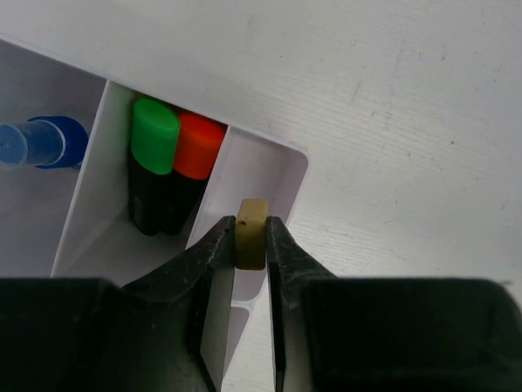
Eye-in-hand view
The range from the camera to the orange cap is 17.3 cm.
